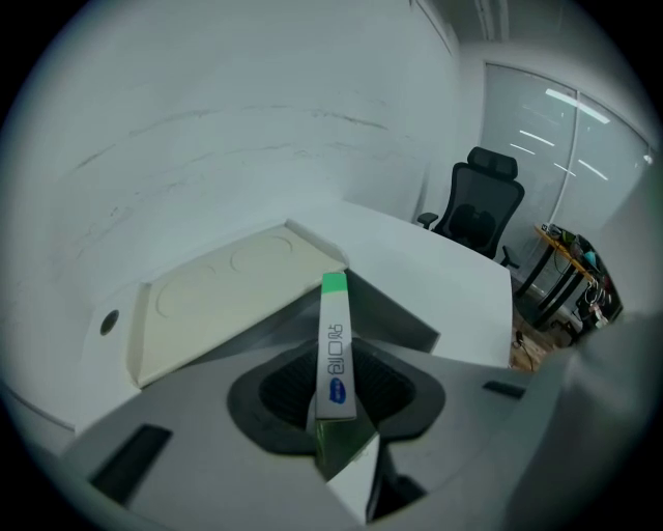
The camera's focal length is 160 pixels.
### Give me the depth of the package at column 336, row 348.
It's 9.7 cm away.

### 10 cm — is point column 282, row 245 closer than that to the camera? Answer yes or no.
No.

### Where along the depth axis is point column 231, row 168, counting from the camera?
Estimated at 28.2 cm.

